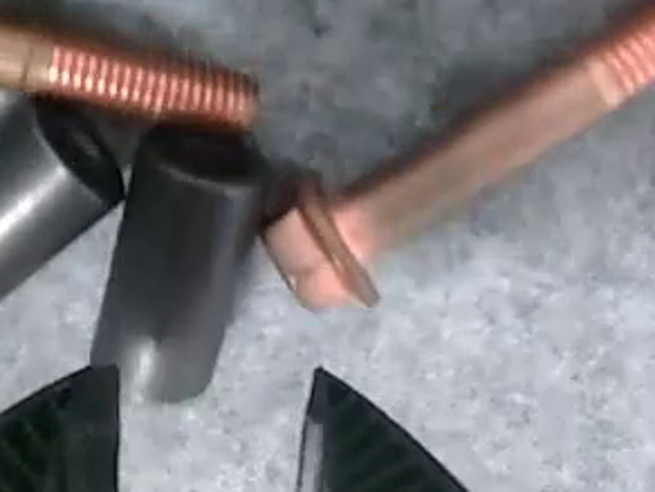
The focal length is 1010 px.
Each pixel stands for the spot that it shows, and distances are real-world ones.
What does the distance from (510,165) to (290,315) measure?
0.131 ft

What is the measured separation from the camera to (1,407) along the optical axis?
6.01 inches

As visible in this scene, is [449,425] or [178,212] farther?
[449,425]

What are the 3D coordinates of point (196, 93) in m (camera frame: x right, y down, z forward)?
(-0.016, -0.019, 0.126)

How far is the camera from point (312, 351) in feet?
0.51

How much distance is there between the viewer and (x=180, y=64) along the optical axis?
0.13 metres

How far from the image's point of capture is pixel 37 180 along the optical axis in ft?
0.39

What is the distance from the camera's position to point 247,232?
12.9 centimetres

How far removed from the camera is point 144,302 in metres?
0.13

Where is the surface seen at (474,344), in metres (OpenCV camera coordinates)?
(0.022, 0.015, 0.158)

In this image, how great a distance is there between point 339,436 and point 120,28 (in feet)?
0.19

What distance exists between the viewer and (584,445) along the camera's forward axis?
0.556ft

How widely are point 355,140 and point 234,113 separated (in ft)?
0.06

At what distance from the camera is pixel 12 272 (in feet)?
0.41

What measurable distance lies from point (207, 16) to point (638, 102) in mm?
59

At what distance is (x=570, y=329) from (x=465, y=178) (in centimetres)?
3.8

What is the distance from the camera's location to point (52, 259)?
0.13 metres

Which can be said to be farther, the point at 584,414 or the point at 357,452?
the point at 584,414

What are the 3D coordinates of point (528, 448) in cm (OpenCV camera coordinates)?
(3.2, 3.2, 16.8)

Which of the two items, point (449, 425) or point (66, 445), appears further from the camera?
point (449, 425)
